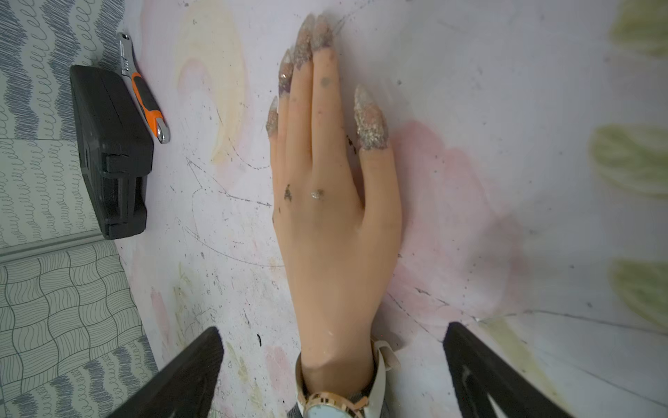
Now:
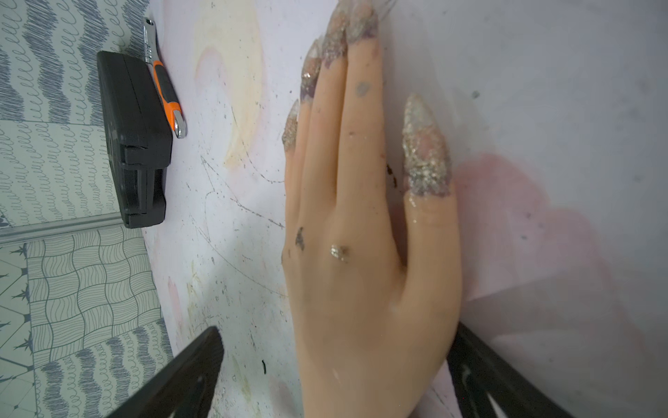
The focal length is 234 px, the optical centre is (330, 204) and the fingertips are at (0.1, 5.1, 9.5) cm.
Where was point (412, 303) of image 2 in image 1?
[369, 222]
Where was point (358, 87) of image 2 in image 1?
[322, 81]
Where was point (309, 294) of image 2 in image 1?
[298, 232]
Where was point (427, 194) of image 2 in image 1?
[372, 148]
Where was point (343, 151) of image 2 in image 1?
[315, 125]
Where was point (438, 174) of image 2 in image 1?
[378, 134]
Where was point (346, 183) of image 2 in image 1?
[318, 147]
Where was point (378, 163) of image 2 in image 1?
[339, 132]
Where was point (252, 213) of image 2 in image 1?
[240, 200]
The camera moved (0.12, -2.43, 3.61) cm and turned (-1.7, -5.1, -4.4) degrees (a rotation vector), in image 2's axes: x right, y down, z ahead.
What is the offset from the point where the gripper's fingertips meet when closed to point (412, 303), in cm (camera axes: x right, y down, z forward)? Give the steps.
Match in image 1: (369, 222)
Lens distortion: small
Without the rotation = (369, 222) rotated by (1.7, 5.1, 4.4) degrees = (389, 219)
Shift in y = 219 - 303 = -84 px
Pixels from centre = 219 - 204 = 15 px
Depth = (focal length * move down - pixels from centre * move ahead) / shift = (234 * (-2.43) - 15 * 3.61) / (-84) = (-568.62 - 54.15) / (-84) = -622.77 / (-84) = 7.4 cm
Right of the camera ~ 2.6 cm
Down from the camera ~ 2.9 cm
From the fingertips = (right, down, depth) - fingertips = (2.6, 2.9, 7.4) - (0.1, 5.1, 9.5) = (2.5, -2.2, -2.1) cm
Between the fingers? no
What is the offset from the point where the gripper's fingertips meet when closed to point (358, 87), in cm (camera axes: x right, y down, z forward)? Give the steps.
Match in image 1: (322, 81)
Lens distortion: small, but non-square pixels can throw off triangulation
Depth ~ 8.7 cm
Right of the camera ~ 1.0 cm
Down from the camera ~ -4.0 cm
From the fingertips = (right, down, depth) - fingertips = (1.0, -4.0, 8.7) - (0.1, 5.1, 9.5) = (0.9, -9.1, -0.8) cm
Between the fingers? no
